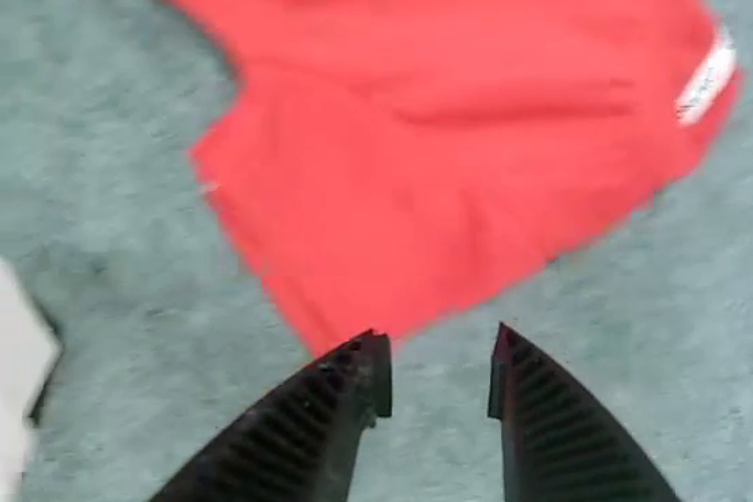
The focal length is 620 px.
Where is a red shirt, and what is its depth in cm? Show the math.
Position in the image: (450, 116)
Edges: (195, 151), (703, 151)
Size in pixels = 703 - 195 = 508 px
Actual size ≈ 21.4 cm
Distance = focal length * actual size / size in pixels = 620 * 21.4 / 508 = 26.1 cm
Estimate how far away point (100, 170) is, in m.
0.214
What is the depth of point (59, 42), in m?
0.199
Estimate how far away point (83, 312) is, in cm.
22.8
